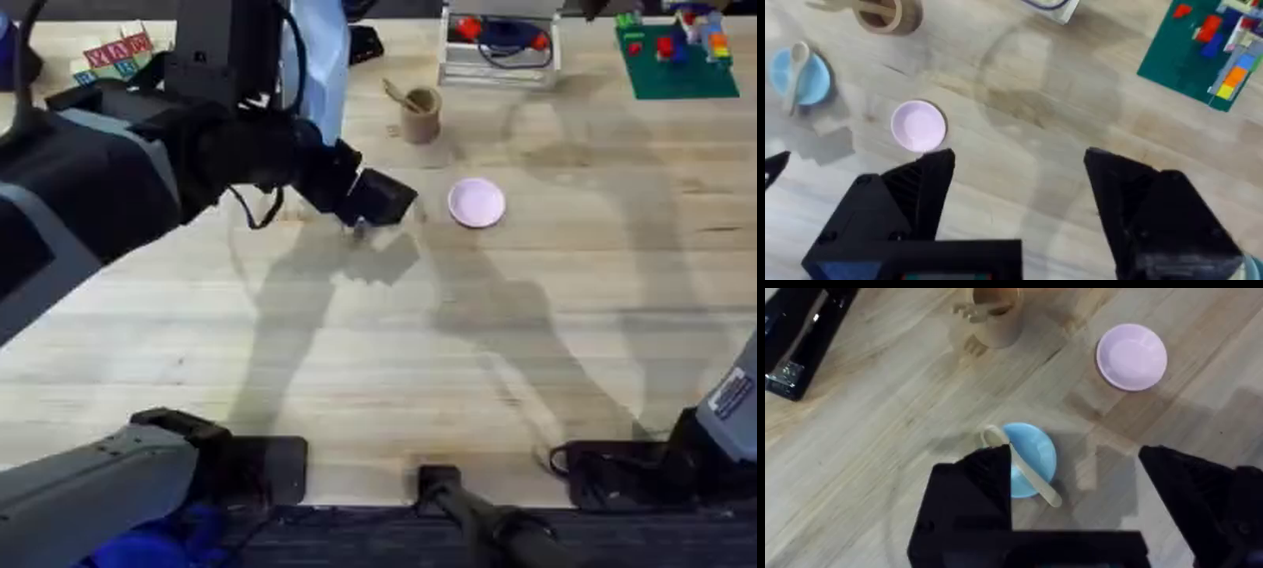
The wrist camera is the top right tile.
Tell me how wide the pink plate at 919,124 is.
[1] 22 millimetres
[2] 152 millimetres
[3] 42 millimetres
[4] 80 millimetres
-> 4
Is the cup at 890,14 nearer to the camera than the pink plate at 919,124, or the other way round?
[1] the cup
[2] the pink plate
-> 1
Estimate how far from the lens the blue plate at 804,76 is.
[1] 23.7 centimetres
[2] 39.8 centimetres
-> 2
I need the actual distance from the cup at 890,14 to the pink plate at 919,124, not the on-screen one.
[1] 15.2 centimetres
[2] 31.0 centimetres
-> 1
